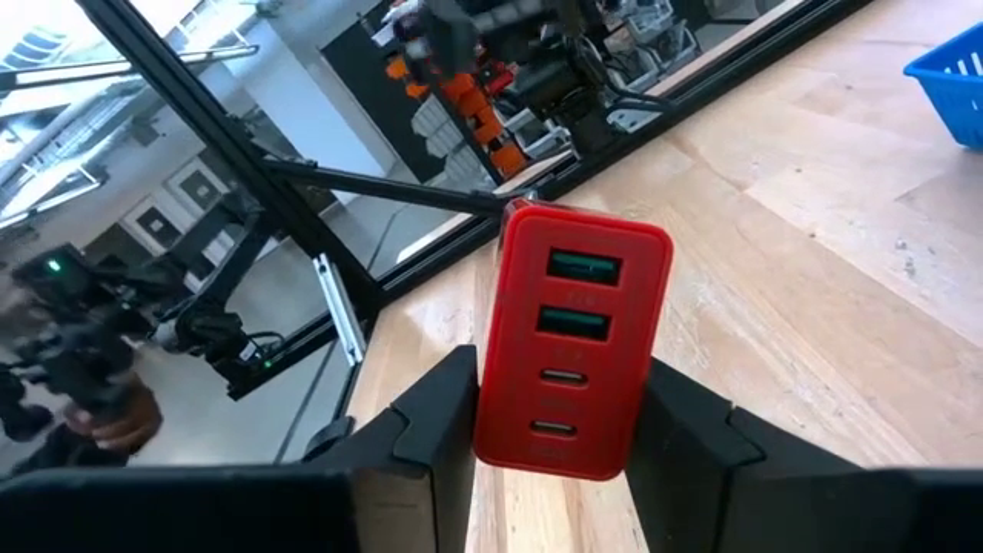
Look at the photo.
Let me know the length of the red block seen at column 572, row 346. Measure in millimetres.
That's around 45 millimeters.

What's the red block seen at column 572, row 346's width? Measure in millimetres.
About 27 millimeters, judging by the image.

